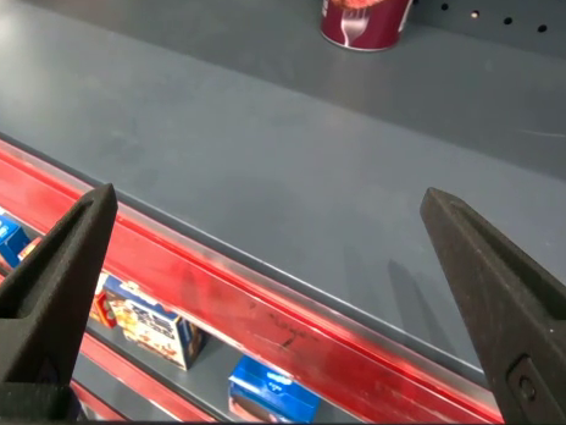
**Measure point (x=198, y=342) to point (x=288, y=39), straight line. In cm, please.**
38.0

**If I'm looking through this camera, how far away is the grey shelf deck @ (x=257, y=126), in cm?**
24.5

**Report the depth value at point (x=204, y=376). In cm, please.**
51.1

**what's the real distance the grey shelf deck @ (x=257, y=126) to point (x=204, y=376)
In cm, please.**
38.8

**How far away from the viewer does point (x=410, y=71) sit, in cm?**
30.7

